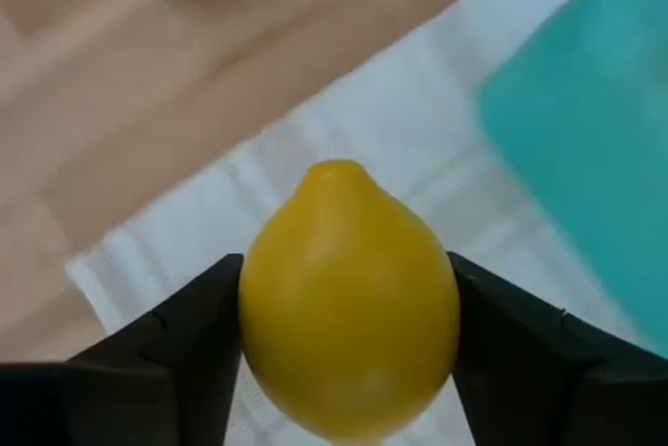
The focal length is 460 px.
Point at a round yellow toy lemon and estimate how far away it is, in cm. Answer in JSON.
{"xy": [351, 303], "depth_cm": 7.2}
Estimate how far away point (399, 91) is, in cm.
16.9
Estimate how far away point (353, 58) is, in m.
0.169
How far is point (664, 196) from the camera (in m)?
0.175
